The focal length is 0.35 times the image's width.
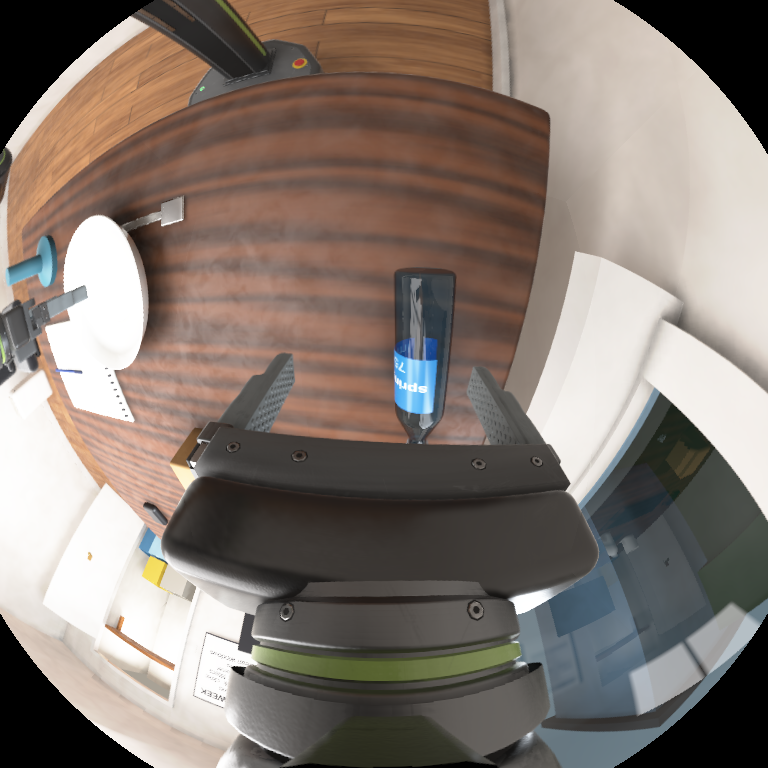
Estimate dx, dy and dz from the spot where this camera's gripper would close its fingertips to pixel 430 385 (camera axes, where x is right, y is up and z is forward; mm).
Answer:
(53, -8, 135)

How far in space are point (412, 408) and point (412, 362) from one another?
0.061 meters

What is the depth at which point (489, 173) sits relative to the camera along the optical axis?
0.747 feet

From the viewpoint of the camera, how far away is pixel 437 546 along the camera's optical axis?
0.049 metres

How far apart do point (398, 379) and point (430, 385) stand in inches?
1.54

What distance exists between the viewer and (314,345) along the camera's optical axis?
34.3 cm

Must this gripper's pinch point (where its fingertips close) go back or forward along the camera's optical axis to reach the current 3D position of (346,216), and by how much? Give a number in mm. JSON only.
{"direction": "forward", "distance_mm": 96}

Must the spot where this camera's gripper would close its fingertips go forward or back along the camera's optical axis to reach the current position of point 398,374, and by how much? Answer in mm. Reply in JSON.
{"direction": "forward", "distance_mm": 147}

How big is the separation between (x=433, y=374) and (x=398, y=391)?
2.04 inches

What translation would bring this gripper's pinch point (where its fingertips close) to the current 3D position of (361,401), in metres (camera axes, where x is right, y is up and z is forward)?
(-0.032, -0.032, 0.225)

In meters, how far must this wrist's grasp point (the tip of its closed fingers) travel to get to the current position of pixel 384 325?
0.179

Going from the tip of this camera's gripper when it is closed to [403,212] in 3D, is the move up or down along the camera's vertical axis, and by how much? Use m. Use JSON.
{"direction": "up", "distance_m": 0.185}

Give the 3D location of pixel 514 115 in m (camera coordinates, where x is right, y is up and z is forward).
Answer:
(0.157, 0.323, 0.179)

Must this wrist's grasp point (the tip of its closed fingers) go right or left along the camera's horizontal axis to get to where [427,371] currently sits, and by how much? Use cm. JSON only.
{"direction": "right", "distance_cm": 4.8}

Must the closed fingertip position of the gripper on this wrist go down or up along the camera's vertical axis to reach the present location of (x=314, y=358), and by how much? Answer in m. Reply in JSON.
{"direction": "up", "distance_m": 0.028}

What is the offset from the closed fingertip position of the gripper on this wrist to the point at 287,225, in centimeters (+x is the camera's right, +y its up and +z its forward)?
(-11.1, 17.7, 9.8)

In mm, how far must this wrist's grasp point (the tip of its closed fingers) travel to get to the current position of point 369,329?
180

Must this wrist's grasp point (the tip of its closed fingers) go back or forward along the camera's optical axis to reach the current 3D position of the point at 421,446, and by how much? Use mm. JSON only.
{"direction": "back", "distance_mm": 87}

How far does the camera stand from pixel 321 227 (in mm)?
266

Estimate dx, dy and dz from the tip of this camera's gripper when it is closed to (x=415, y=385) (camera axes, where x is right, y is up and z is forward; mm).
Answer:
(36, -8, 136)
